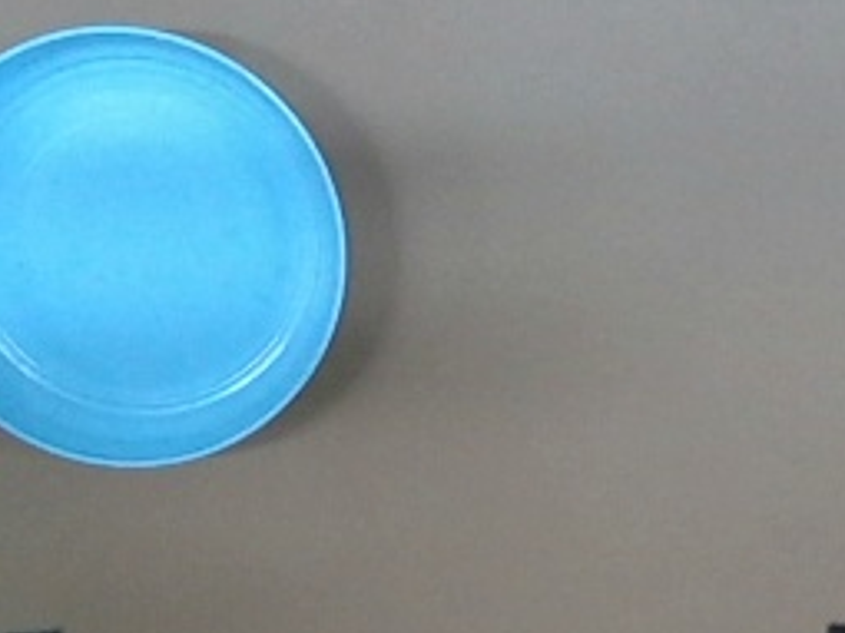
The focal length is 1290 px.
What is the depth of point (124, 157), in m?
0.57
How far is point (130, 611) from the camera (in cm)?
60.8
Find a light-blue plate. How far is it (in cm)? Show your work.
Position in the image: (117, 230)
Endpoints: (122, 28), (122, 465)
Apparent span = 465 - 28 = 437 px
Real span ≈ 19.5 cm
Depth = focal length × real span / apparent span = 1290 × 19.5 / 437 = 57.6 cm
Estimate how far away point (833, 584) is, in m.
0.60
